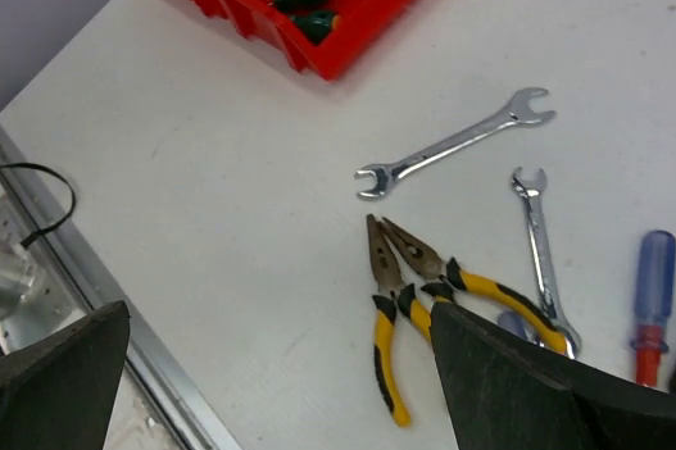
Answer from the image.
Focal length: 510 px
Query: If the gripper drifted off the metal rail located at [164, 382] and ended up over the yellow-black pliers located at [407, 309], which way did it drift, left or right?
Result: right
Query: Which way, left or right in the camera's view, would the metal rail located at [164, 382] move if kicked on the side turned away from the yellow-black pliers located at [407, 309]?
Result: right
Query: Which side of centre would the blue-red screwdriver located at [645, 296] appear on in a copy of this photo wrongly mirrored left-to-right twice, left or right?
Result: right
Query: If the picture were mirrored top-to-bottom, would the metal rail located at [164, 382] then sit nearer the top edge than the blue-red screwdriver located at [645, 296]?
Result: yes
